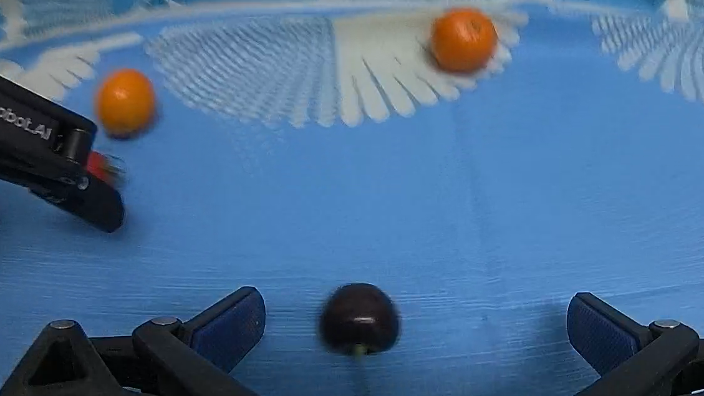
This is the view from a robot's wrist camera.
A crop window starts centred on the image; to move it farther from the red tomato seen at (103, 166), should it slide left or right?
right
To wedge a folded napkin into the gap between the dark cherry seen at (360, 318) and the red tomato seen at (103, 166), which side of the dark cherry seen at (360, 318) should it go against, from the camera's view: right or left?
left
